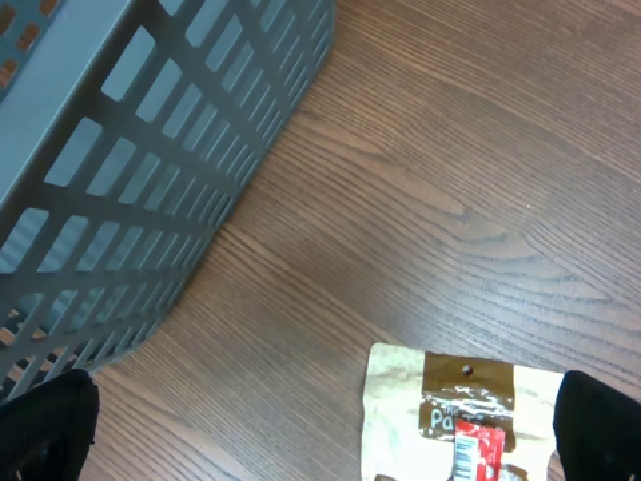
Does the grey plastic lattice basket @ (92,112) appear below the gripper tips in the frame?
No
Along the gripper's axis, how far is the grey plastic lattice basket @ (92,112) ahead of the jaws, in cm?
7.6 centimeters
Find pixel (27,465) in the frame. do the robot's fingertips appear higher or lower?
Higher
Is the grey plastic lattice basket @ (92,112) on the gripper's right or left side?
Left
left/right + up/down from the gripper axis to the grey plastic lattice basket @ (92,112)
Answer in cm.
Left 7.5 centimeters; up 4.8 centimeters
